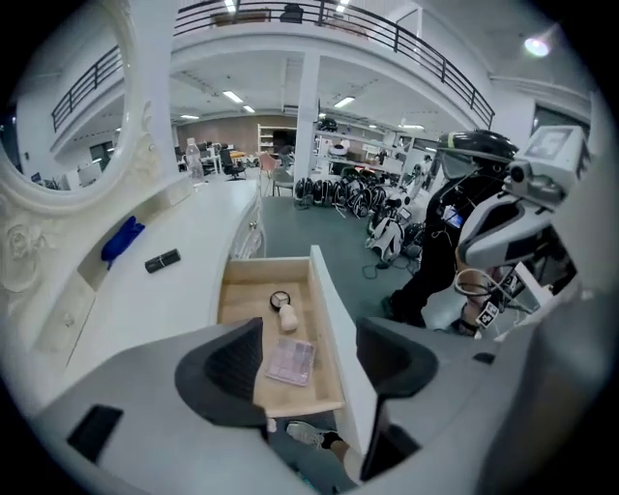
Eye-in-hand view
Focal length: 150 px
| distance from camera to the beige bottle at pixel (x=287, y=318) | 29 centimeters |
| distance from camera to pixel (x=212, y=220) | 36 centimeters |
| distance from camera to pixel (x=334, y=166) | 284 centimeters |
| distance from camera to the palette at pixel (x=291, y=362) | 25 centimeters |
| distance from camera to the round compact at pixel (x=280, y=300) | 34 centimeters |
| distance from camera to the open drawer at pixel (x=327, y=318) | 24 centimeters |
